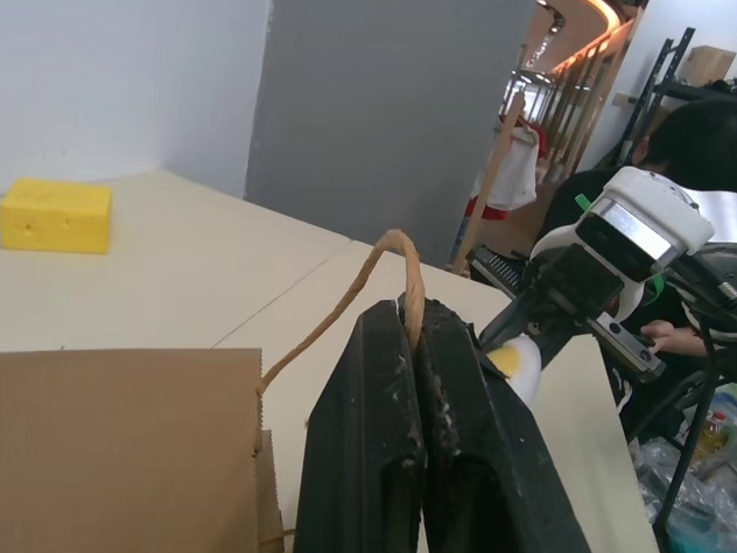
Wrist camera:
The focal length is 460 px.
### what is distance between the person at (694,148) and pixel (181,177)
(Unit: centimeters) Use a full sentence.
Taking depth into account, the person at (694,148) and pixel (181,177) are 98.9 cm apart.

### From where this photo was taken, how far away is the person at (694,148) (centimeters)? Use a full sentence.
The person at (694,148) is at a depth of 90.4 cm.

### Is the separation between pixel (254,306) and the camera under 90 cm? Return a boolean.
true

